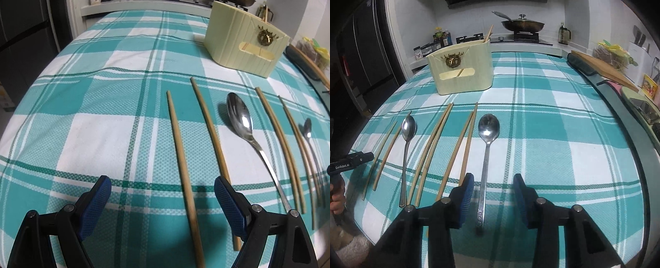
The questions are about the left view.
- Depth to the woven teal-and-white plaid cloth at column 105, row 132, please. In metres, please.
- 0.153 m or so.
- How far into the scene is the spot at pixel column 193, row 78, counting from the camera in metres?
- The camera is 0.219 m from the spot at pixel column 193, row 78.
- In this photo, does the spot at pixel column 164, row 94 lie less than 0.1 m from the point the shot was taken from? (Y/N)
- N.
